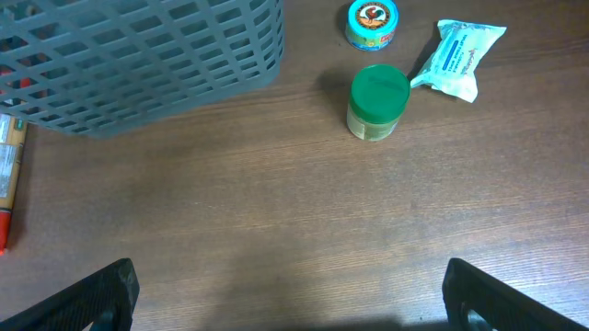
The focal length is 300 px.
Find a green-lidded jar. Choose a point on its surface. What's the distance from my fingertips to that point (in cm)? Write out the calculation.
Where the fingertips would meet: pixel (291, 274), depth ~ 9.5 cm
Green-lidded jar: pixel (381, 88), depth ~ 33.9 cm
Forward = object depth - fingertip depth = 33.9 - 9.5 = 24.4 cm
Right of the fingertips ~ 10.2 cm
Down from the fingertips ~ -12.1 cm
Total distance = sqrt(forward**2 + right**2 + down**2) = sqrt(24.4**2 + 10.2**2 + (-12.1)**2) = 29.1 cm
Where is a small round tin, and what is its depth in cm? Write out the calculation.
Position in the image: (373, 15)
Opposite edges: (347, 25), (396, 25)
Apparent size = 396 - 347 = 49 px
Real size ~ 6.8 cm
Depth = focal length * real size / apparent size = 300 * 6.8 / 49 = 41.6 cm
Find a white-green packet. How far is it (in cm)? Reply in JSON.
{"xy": [469, 38], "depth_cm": 40.0}
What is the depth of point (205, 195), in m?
0.414
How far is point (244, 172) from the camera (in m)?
0.417
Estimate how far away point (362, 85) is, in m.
0.343
